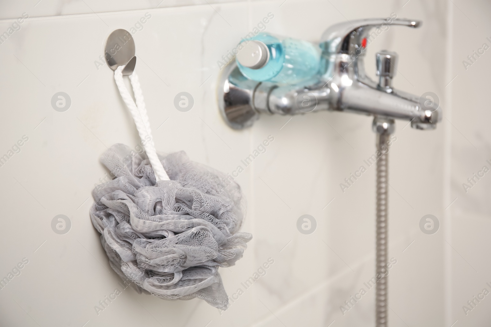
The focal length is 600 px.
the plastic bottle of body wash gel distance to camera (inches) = 20.9
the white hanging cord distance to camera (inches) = 18.3
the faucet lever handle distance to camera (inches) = 22.1
